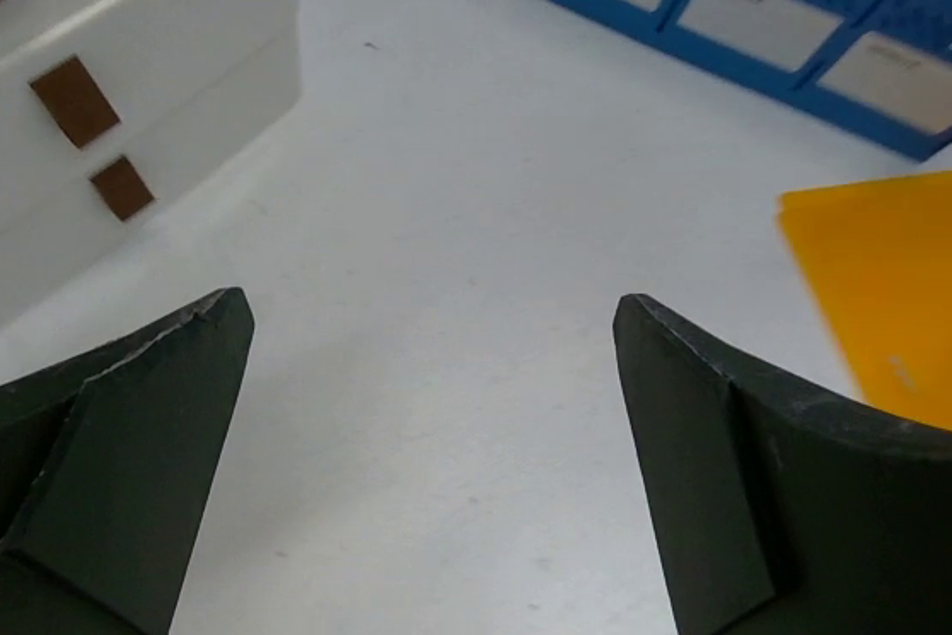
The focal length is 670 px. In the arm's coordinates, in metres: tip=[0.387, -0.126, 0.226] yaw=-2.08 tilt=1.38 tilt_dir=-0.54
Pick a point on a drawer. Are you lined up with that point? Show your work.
Drawer: at (164, 36)
Going straight down, the gripper lands at: (394, 465)
Error right in the picture ≈ -0.111 m
Error up in the picture ≈ 0.153 m
Picture right, in the arm's axes = (cos(yaw), sin(yaw)) = (cos(-2.08), sin(-2.08)) = (-0.487, -0.873)
Picture up, in the arm's axes = (-sin(yaw), cos(yaw)) = (0.873, -0.487)
Move = error right × picture right + error up × picture up = -0.111 × (-0.487, -0.873) + 0.153 × (0.873, -0.487) = (0.188, 0.022) m
Target = tip + move = (0.387, -0.126) + (0.188, 0.022) = (0.575, -0.104) m
Distance to move = √(0.188² + 0.022²) = 0.189 m
Lined up (within 0.02 m)? 0.189 ≥ 0.02, so no
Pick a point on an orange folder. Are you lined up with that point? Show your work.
Orange folder: at (903, 258)
Going straight down, the gripper lands at: (394, 465)
Error right in the picture ≈ 0.325 m
Error up in the picture ≈ 0.134 m
Picture right, in the arm's axes = (cos(yaw), sin(yaw)) = (cos(-2.08), sin(-2.08)) = (-0.487, -0.873)
Picture up, in the arm's axes = (-sin(yaw), cos(yaw)) = (0.873, -0.487)
Move = error right × picture right + error up × picture up = 0.325 × (-0.487, -0.873) + 0.134 × (0.873, -0.487) = (-0.041, -0.349) m
Target = tip + move = (0.387, -0.126) + (-0.041, -0.349) = (0.346, -0.475) m
Distance to move = √((-0.041)² + (-0.349)²) = 0.351 m
Lined up (within 0.02 m)? 0.351 ≥ 0.02, so no
